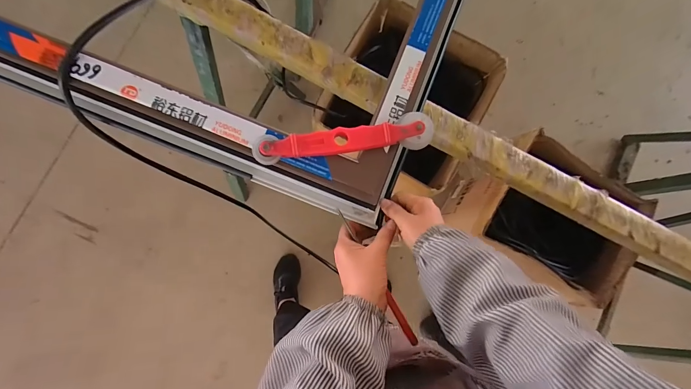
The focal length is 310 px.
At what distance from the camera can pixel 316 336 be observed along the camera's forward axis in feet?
0.999

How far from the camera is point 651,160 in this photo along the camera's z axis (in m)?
1.432

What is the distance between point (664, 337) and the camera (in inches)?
35.25

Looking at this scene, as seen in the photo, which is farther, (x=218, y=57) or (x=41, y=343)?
(x=41, y=343)

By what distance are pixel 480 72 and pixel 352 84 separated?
2.699 ft

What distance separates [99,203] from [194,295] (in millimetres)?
515

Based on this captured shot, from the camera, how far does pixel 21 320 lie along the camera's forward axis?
124.8cm

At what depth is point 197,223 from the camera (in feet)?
4.130

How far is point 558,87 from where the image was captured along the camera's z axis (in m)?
1.455

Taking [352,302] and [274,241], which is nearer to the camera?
[352,302]

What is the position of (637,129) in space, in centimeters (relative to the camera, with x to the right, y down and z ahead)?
(135.2, -30.2, 142.3)

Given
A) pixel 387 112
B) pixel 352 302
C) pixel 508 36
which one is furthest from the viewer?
pixel 508 36

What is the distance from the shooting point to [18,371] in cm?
142.3

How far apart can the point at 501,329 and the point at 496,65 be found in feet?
3.050

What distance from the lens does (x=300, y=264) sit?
1.212 meters

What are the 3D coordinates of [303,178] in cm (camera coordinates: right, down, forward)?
(-5.0, -1.9, 36.5)

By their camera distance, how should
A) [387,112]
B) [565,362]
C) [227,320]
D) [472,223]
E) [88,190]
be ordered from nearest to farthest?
[565,362] → [387,112] → [472,223] → [88,190] → [227,320]

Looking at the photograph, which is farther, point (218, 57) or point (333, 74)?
point (218, 57)

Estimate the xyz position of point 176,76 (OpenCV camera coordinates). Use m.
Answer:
(-0.828, -0.579, 1.507)

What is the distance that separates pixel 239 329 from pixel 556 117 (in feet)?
5.828

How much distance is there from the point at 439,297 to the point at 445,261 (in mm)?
39

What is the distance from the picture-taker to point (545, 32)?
1.438 meters

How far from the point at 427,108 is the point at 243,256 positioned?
1.105m
